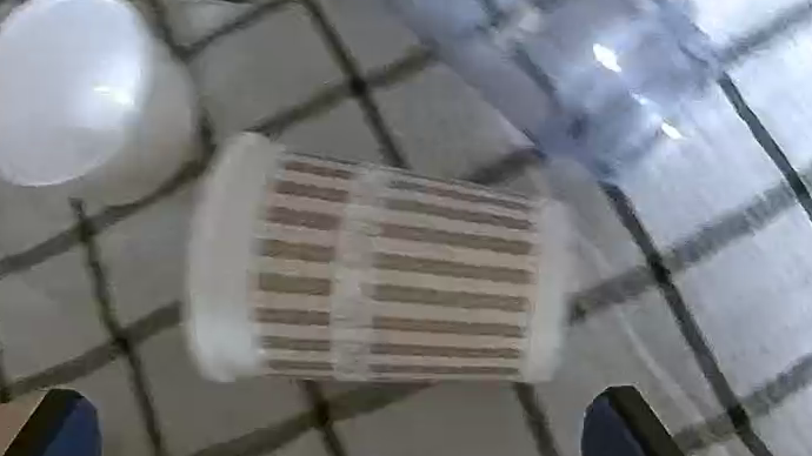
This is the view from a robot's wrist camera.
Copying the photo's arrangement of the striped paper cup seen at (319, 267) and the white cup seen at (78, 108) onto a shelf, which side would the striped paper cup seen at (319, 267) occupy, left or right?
right
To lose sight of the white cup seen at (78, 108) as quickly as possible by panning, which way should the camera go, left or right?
right
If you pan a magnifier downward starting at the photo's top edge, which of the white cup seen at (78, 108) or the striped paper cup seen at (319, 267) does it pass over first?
the white cup
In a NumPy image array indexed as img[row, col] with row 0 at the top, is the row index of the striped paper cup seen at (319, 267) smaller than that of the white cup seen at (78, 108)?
no
